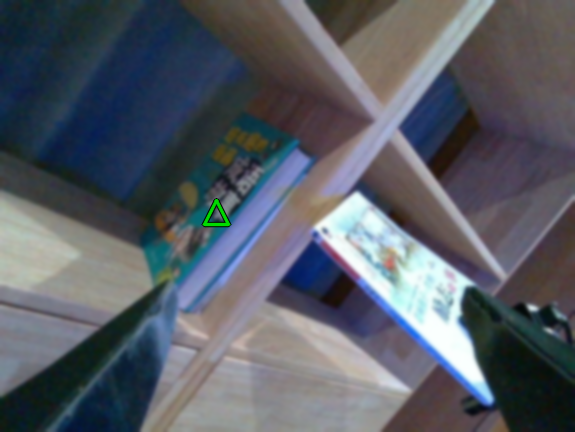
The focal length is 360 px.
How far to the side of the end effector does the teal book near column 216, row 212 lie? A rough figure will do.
0.10 m to the left.
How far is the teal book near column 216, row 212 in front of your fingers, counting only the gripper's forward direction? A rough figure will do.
About 0.31 m.
